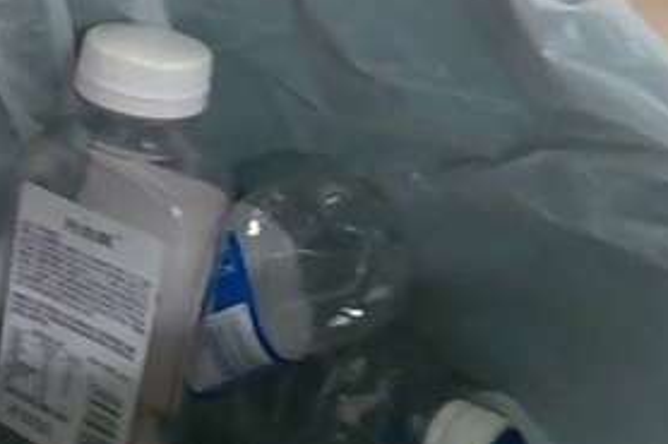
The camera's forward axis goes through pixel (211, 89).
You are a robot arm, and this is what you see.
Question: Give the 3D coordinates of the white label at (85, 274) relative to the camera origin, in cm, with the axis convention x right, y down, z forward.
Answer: (-3.9, 5.8, 29.2)

